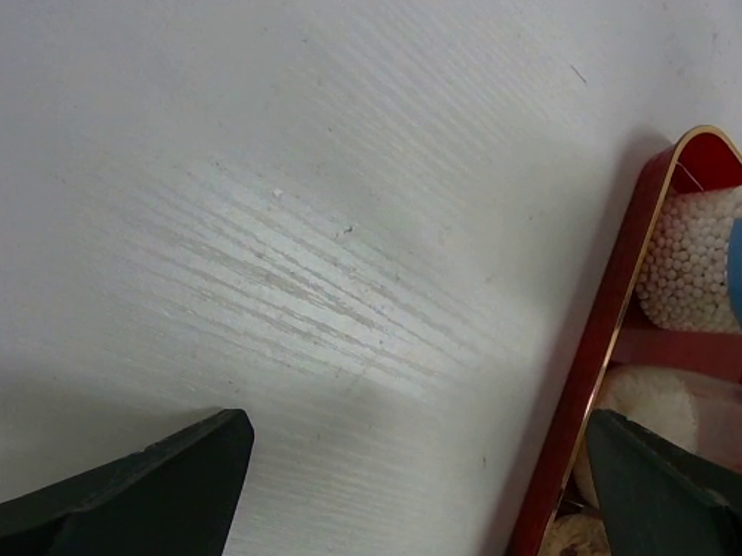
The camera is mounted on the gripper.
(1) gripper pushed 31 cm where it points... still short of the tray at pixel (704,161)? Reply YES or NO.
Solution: NO.
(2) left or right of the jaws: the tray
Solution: Right.
